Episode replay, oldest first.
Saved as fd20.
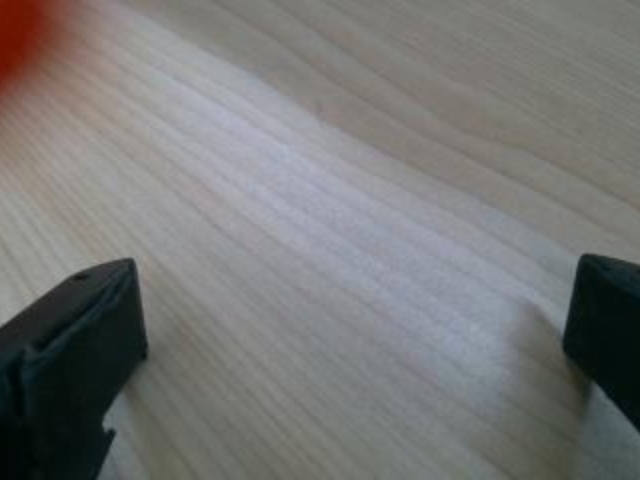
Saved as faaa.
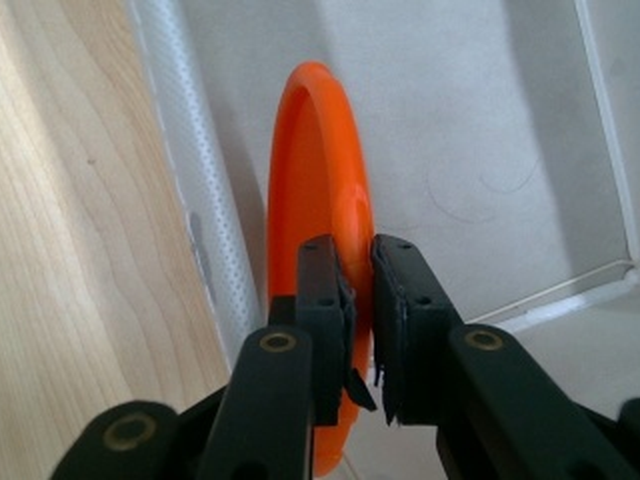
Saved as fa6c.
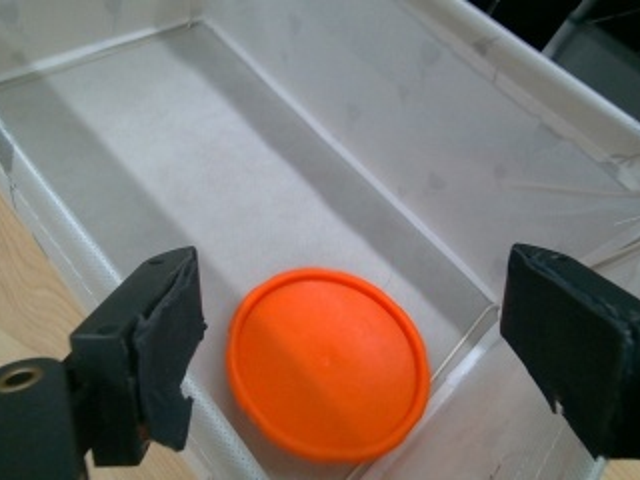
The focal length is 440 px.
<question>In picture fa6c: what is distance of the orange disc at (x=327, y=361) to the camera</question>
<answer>29.7 cm</answer>
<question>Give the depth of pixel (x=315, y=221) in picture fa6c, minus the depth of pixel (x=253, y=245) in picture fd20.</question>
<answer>28.6 cm</answer>
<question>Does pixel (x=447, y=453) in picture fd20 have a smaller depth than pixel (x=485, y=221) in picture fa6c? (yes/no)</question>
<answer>yes</answer>
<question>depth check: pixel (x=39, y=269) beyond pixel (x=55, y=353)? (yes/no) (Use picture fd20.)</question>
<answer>yes</answer>
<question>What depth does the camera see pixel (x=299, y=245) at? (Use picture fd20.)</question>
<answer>10.7 cm</answer>
